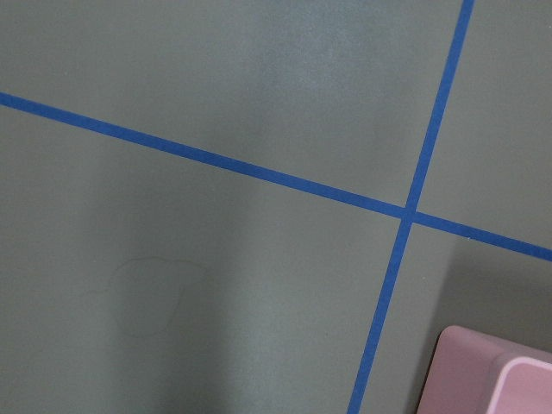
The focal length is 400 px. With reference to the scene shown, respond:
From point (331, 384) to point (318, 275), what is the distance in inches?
3.67

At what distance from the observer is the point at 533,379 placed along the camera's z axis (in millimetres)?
341

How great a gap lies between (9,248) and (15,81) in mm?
139

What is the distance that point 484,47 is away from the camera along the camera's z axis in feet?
1.125

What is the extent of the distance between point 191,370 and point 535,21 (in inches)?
16.57

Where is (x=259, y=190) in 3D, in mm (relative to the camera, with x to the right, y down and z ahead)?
(-15, -13, 337)

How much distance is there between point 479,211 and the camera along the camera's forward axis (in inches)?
13.50

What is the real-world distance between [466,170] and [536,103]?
0.085 m

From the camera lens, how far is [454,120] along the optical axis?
342 millimetres

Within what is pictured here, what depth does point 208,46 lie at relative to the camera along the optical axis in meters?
0.336

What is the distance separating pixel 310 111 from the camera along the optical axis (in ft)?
1.110

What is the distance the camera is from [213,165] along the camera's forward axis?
33.6 cm

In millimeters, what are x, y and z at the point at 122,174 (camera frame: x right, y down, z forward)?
(-130, -26, 334)

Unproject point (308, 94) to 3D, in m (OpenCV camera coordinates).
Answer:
(0.026, -0.094, 0.338)

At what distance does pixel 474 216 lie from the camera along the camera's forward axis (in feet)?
1.125

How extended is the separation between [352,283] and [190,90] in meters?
0.213

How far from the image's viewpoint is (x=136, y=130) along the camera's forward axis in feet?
1.096

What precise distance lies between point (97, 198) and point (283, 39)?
20.6cm
